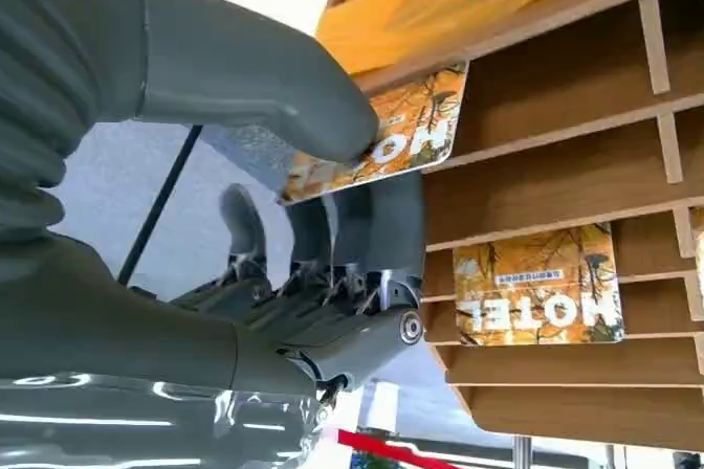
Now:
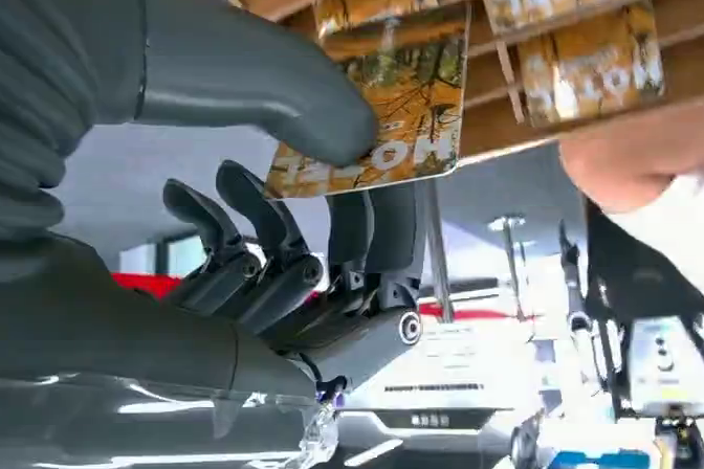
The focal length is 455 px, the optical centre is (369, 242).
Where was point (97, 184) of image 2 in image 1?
[207, 275]
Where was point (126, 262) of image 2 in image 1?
hidden
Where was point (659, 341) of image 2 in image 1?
out of view
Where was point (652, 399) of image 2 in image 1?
out of view
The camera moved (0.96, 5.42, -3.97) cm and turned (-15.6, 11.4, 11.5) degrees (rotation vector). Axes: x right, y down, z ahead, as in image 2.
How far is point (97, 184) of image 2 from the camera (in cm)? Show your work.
In image 1: (207, 275)
Lens distortion: small
With the camera's turn undone = (207, 275) rotated by (15.6, -11.4, -11.5) degrees = (92, 193)
Disparity in y = 193 - 184 = 9 px, too small to triangulate
Depth by eye ≈ 231.1 cm
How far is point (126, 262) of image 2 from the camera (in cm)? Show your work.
In image 1: hidden, so can't triangulate
Depth by eye ≈ 345.7 cm
